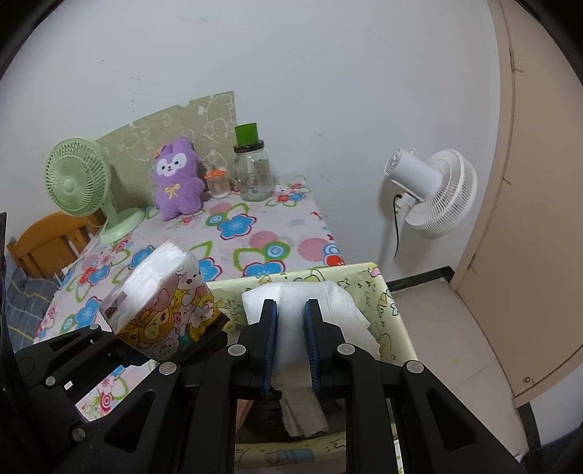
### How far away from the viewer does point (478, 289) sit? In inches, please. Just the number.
34.6

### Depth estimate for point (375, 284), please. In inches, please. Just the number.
7.5

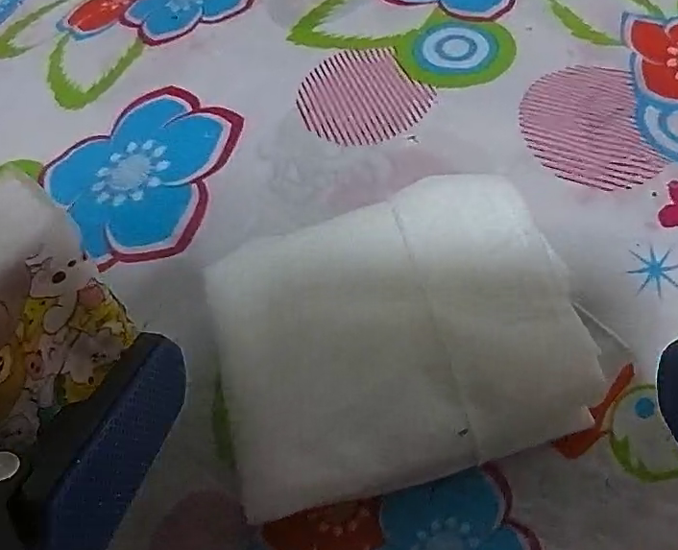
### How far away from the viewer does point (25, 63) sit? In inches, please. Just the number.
10.8

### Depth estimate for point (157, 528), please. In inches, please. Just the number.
5.6

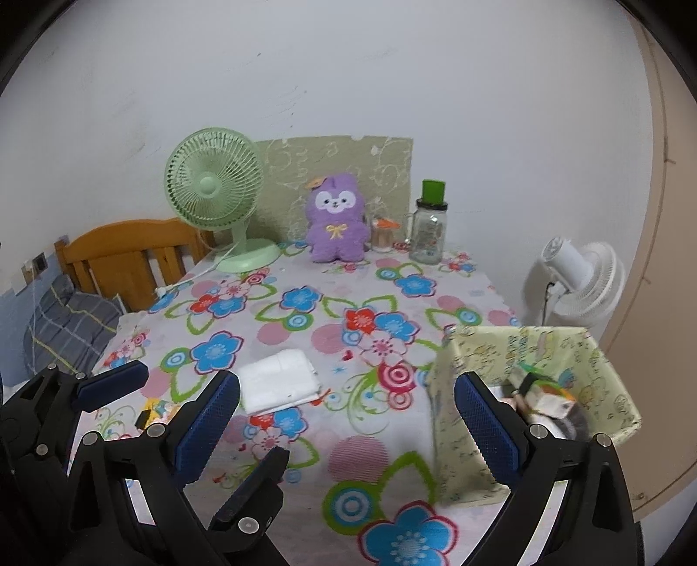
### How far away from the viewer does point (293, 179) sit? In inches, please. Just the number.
25.1

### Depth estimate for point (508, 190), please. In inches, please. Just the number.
24.2

